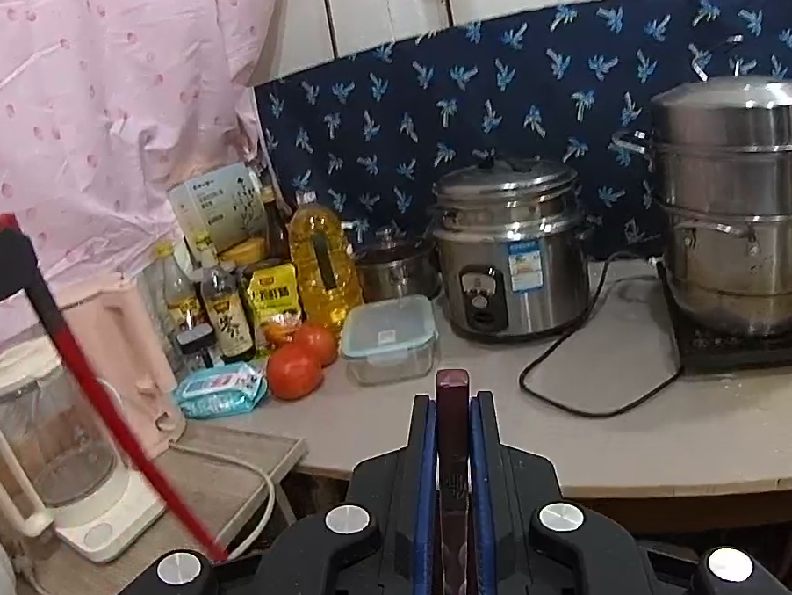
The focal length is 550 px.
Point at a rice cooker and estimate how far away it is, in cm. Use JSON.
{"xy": [507, 221], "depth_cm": 79.2}
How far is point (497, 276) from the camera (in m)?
0.802
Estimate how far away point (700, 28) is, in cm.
82.7
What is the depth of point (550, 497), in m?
0.089
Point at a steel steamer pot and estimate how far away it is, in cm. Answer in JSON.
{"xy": [746, 157], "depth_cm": 55.6}
